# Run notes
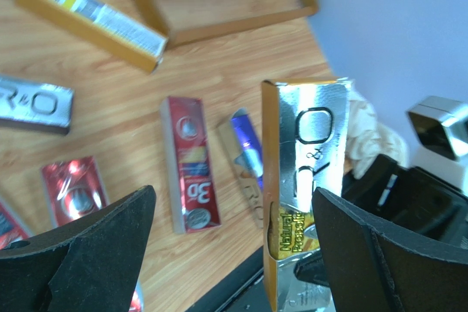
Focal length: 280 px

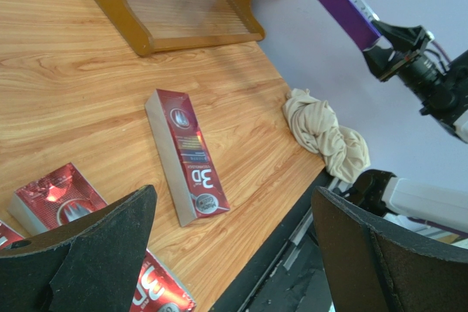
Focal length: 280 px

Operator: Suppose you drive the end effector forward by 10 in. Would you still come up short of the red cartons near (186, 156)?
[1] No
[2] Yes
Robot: [1]
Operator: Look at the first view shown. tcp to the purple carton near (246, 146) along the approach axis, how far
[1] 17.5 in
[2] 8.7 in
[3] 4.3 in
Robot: [2]
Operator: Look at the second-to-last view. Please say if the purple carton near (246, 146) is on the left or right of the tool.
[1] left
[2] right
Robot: [2]
